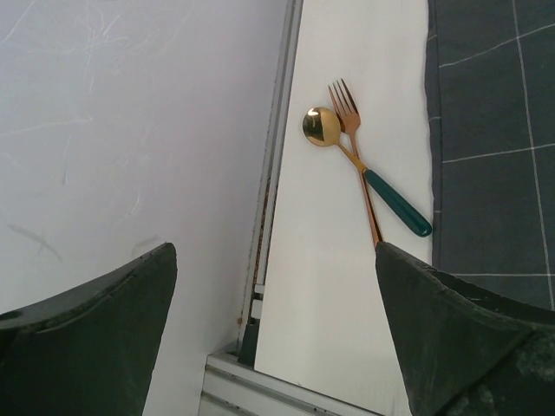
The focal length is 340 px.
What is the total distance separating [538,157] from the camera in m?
0.259

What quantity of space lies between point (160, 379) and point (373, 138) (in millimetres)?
342

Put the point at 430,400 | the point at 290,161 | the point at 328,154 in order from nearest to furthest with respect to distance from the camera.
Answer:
the point at 430,400 → the point at 328,154 → the point at 290,161

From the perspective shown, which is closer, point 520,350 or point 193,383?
point 520,350

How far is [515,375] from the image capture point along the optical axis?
0.063 m

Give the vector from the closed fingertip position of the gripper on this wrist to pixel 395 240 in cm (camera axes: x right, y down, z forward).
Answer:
(10.9, 1.1, 16.5)

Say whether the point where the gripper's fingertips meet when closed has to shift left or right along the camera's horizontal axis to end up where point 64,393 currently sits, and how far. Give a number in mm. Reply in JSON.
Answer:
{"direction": "left", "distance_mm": 45}

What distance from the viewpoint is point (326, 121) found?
14.31 inches

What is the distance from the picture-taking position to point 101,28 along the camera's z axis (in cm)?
30.6

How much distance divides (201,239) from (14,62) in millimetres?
236

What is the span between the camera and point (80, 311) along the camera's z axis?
78mm

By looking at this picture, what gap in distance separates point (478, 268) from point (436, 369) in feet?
0.688

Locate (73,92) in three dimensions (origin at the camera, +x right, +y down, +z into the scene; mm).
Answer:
(-178, -100, 287)

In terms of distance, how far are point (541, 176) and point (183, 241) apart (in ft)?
1.116

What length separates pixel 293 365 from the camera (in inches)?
13.54

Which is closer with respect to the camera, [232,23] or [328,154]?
[328,154]

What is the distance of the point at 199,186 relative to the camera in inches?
15.71

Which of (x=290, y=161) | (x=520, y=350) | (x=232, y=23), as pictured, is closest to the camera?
(x=520, y=350)

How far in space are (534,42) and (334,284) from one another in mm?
273

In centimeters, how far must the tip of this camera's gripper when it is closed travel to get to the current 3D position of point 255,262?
31.3

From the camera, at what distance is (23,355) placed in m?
0.061

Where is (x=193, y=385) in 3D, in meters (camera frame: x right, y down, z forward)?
(-0.102, 0.209, 0.396)

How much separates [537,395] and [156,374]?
374 millimetres

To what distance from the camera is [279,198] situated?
0.402 metres

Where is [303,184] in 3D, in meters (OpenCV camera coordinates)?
(0.027, -0.028, 0.387)

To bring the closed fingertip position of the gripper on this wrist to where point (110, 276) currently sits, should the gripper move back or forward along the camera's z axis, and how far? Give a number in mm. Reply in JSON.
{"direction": "back", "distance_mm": 46}
